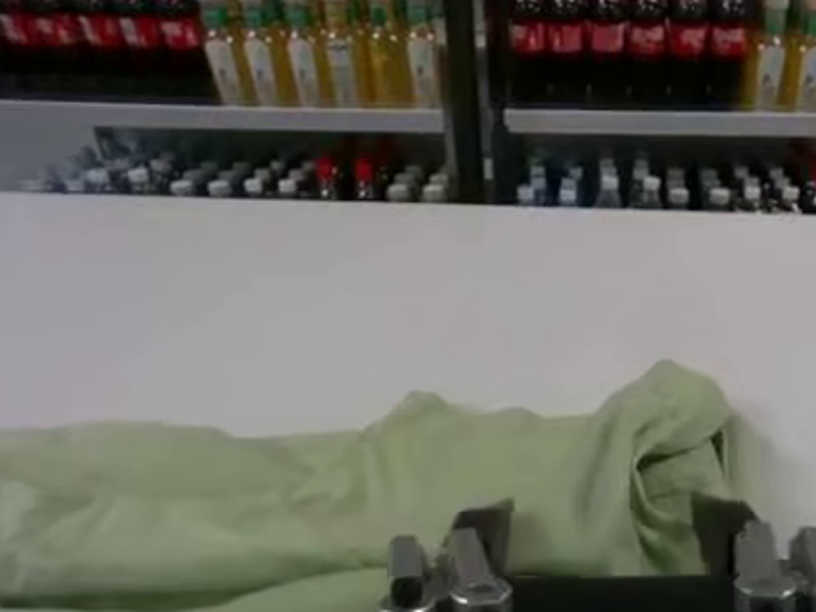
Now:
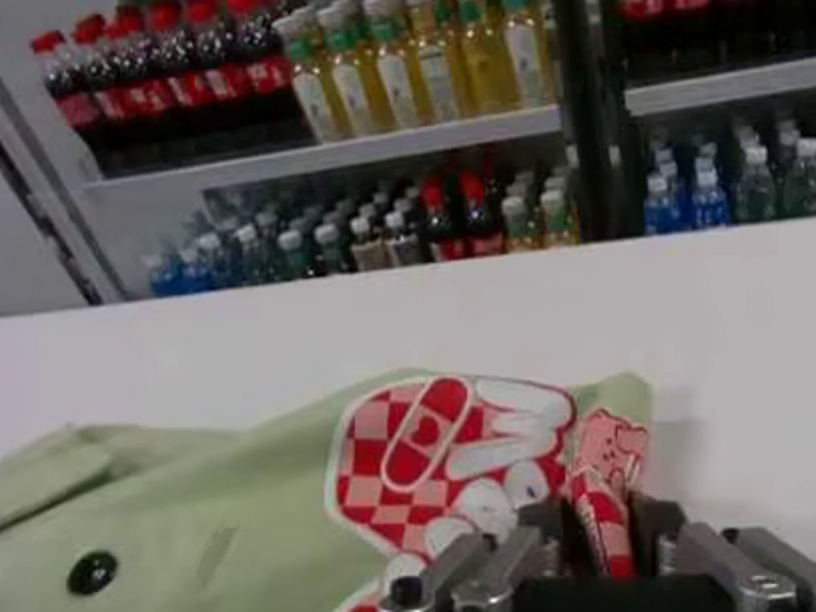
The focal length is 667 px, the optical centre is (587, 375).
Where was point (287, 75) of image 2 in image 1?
[201, 37]
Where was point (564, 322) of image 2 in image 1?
[376, 243]
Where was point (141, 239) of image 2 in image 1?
[22, 164]
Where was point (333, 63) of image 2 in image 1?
[247, 36]
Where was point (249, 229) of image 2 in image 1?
[142, 172]
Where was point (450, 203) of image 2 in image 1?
[341, 180]
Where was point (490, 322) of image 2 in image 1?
[324, 237]
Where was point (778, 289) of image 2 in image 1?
[523, 242]
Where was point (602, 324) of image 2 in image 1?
[401, 247]
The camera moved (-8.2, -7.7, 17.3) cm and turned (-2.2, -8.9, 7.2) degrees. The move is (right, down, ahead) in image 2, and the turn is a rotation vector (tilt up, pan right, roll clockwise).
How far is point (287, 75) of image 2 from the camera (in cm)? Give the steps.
Match in image 1: (201, 37)
Lens distortion: small
Corrected for the turn = (201, 37) rotated by (2.2, 8.9, -7.2) degrees = (286, 74)
Parallax in x = 286 - 287 = -1 px, too small to triangulate
Depth by eye ~ 106.6 cm
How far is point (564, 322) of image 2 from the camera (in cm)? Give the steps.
Match in image 1: (376, 243)
Lens distortion: small
Corrected for the turn = (376, 243) rotated by (2.2, 8.9, -7.2) degrees = (468, 242)
Parallax in x = 468 - 564 = -96 px
Pixels from centre = 468 - 587 = -119 px
Depth = (focal length * move right - pixels from centre * move ahead) / parallax = (667 * (-8.2) - (-119) * 17.3) / (-96) = (-5469.4 - (-2058.7)) / (-96) = -3410.7 / (-96) = 35.5 cm
